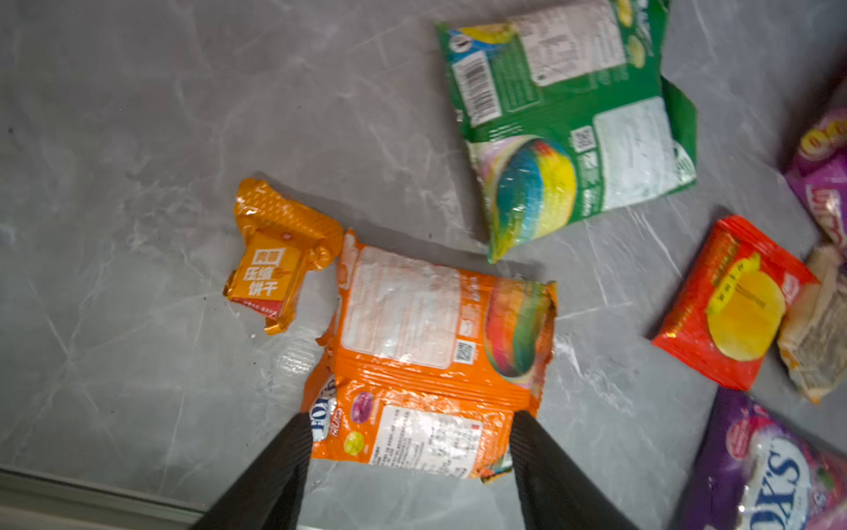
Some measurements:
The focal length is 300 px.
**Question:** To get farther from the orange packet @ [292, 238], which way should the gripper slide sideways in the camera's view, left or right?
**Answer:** right

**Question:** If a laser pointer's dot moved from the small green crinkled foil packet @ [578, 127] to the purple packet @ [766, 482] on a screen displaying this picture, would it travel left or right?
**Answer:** right

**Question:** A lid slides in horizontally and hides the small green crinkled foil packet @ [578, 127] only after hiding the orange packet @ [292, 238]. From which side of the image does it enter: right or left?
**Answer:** left

